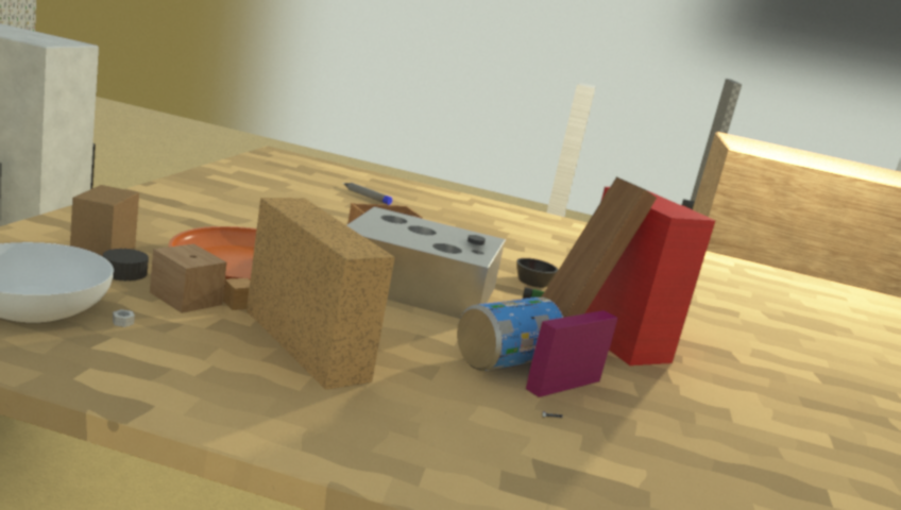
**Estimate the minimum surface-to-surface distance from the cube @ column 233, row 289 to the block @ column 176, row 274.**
0.5 cm

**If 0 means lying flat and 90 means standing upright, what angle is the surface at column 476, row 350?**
90 deg

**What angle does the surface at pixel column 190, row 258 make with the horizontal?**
1 deg

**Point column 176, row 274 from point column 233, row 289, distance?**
6.5 cm

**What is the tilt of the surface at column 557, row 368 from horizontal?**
90 deg

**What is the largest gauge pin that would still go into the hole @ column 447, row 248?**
4.0 cm

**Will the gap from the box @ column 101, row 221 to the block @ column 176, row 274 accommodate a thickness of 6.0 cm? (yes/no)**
yes

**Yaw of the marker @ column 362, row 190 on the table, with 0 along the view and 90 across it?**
59 deg

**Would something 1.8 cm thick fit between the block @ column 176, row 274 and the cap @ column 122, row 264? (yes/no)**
yes

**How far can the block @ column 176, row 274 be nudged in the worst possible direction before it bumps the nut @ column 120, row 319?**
5.6 cm

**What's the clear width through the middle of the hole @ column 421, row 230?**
4.1 cm

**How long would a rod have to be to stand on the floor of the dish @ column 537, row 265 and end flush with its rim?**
2.1 cm

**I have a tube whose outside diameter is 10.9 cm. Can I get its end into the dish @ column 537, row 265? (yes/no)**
no

